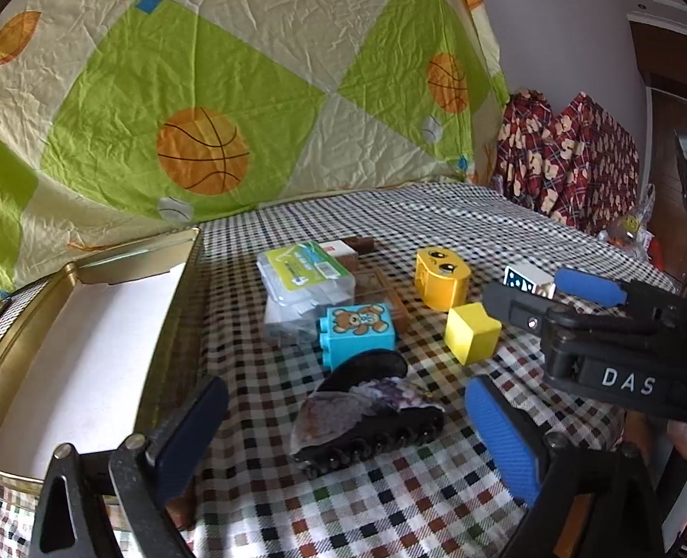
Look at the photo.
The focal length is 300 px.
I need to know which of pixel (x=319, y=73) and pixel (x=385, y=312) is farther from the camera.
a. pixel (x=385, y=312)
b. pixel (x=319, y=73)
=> b.
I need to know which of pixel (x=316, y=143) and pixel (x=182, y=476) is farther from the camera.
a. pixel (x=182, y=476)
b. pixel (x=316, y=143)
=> b.
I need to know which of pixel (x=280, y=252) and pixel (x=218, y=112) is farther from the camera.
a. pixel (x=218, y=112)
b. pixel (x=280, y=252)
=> a.
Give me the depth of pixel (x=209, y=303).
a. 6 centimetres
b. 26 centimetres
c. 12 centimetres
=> b.
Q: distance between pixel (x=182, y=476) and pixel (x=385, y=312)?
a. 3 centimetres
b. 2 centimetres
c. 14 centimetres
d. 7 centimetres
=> c.
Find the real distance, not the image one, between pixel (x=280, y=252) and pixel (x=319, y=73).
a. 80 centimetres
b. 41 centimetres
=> b.
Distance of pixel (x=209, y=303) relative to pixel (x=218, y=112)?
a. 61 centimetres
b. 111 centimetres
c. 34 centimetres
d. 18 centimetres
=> c.
